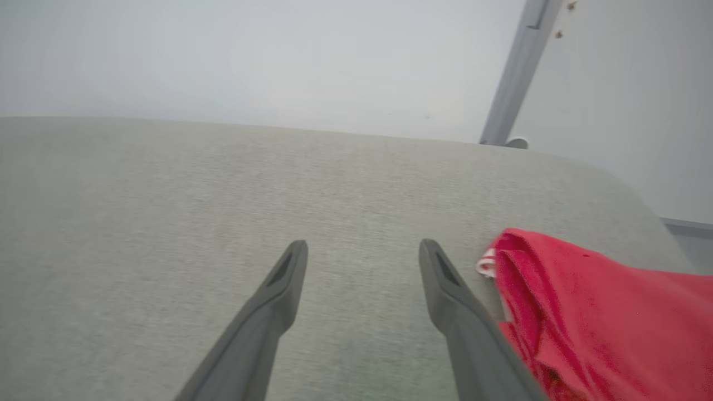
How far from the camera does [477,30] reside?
1.404ft

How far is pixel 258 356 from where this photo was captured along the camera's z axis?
65 millimetres

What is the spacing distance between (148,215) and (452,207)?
0.926 feet

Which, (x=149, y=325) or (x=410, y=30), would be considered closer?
(x=149, y=325)

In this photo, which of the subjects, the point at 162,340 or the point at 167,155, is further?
the point at 167,155

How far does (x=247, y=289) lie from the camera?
0.194 m

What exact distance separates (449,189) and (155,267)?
0.898 ft

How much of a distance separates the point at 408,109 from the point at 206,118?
41.6cm

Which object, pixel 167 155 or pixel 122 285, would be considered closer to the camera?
pixel 122 285

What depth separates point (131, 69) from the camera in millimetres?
507

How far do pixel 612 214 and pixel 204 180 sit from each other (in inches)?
17.02

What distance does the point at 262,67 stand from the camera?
49.3cm

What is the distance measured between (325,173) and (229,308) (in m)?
0.162

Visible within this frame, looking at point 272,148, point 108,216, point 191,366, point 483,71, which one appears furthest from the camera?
point 483,71

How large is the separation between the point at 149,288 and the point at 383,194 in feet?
0.683

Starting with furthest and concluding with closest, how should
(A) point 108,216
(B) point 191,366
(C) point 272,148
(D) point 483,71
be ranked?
(D) point 483,71 > (C) point 272,148 > (A) point 108,216 > (B) point 191,366

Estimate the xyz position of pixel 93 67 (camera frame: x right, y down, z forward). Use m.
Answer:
(-0.511, -0.257, 0.506)

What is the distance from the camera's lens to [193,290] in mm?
192

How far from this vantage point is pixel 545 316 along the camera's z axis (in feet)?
0.492

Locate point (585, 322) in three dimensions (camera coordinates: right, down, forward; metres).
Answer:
(0.123, 0.066, 0.141)

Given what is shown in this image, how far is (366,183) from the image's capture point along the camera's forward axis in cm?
28.9

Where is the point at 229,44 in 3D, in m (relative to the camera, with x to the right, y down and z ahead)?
(-0.219, -0.269, 0.470)

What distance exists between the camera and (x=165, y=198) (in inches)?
10.14
